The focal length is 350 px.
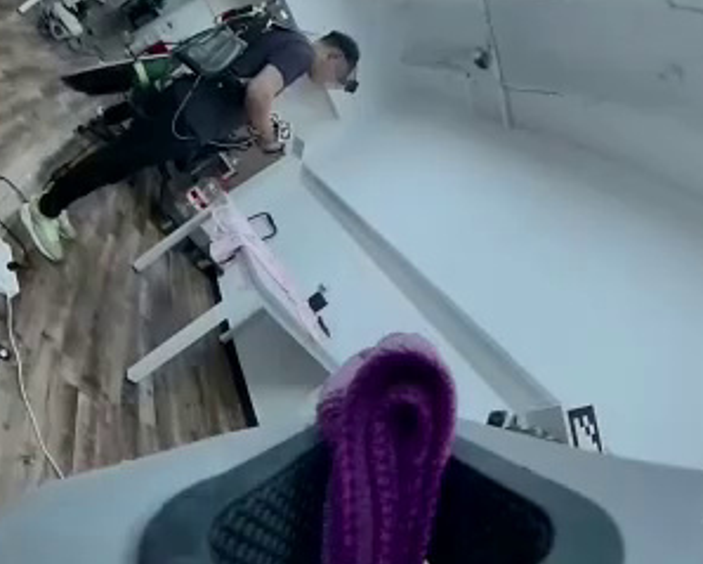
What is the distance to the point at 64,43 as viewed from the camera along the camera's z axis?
2.59 meters

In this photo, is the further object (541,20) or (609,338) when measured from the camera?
(541,20)

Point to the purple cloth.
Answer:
[388, 442]

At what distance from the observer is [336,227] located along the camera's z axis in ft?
9.98

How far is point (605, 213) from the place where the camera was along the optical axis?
1.91m

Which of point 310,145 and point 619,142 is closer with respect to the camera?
point 619,142

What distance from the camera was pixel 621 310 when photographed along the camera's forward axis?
154.7 centimetres

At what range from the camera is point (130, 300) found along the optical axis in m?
1.78

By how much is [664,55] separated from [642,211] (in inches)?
38.20

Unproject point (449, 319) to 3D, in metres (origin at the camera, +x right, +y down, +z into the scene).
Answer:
(0.572, 0.227, 2.056)

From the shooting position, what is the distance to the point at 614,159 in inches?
83.67

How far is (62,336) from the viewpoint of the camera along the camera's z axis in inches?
45.63

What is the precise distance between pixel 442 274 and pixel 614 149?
1.59 meters

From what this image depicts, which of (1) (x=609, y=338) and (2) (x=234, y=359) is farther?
(2) (x=234, y=359)

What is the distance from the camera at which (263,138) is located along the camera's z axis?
4.502 ft

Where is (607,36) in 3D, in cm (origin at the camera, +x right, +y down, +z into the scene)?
(163.6, -153.7, 164.9)

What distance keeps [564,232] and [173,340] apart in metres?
2.20

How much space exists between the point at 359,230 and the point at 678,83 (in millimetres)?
2464
